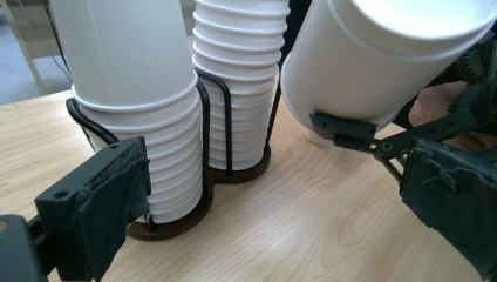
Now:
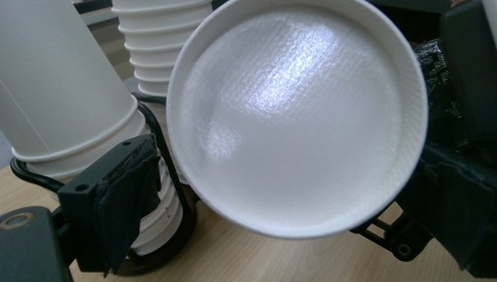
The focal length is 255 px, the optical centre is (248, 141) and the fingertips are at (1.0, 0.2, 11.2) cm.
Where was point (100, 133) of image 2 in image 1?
[159, 99]
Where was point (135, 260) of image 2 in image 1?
[150, 225]
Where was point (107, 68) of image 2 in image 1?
[181, 38]
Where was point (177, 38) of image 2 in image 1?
[243, 23]
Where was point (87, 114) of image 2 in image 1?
[155, 78]
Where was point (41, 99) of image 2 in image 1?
[122, 52]
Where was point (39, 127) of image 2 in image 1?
[110, 78]
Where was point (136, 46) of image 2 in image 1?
[205, 19]
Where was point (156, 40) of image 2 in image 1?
[227, 19]
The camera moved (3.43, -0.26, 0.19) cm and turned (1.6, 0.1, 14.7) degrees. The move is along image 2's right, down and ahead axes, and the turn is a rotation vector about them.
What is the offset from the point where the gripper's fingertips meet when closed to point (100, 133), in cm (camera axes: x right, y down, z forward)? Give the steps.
In image 1: (159, 99)
Lens distortion: small
With the camera's turn undone = (159, 99) rotated by (-1.6, -0.1, -14.7) degrees = (152, 130)
Parallax in x = 152 - 100 = 52 px
Pixels from centre = 152 - 248 = -96 px
Depth = (focal length * move right - pixels from centre * move ahead) / parallax = (255 * 3.43 - (-96) * 0.19) / 52 = (874.65 - (-18.24)) / 52 = 892.89 / 52 = 17.2 cm
Right of the camera = (x - centre x) * depth / focal length = (100 - 248) * 17.2 / 255 = -10.0 cm
Down from the camera = (y - centre y) * depth / focal length = (133 - 141) * 17.2 / 255 = -0.5 cm
From the fingertips = (right, down, depth) - fingertips = (-10.0, -0.5, 17.2) - (1.0, 0.2, 11.2) = (-11.0, -0.7, 6.0) cm
Would the fingertips close on that exact spot? no
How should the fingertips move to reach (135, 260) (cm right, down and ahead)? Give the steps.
In image 1: (150, 225)
Lens distortion: small
With the camera's turn undone = (150, 225) rotated by (-1.6, -0.1, -14.7) degrees = (174, 255)
Parallax in x = 174 - 135 = 39 px
Pixels from centre = 174 - 248 = -74 px
Depth = (focal length * move right - pixels from centre * move ahead) / parallax = (255 * 3.43 - (-74) * 0.19) / 39 = (874.65 - (-14.06)) / 39 = 888.71 / 39 = 22.8 cm
Right of the camera = (x - centre x) * depth / focal length = (135 - 248) * 22.8 / 255 = -10.1 cm
Down from the camera = (y - centre y) * depth / focal length = (260 - 141) * 22.8 / 255 = 10.6 cm
From the fingertips = (right, down, depth) - fingertips = (-10.1, 10.6, 22.8) - (1.0, 0.2, 11.2) = (-11.1, 10.4, 11.6) cm
Would the fingertips close on that exact spot? no
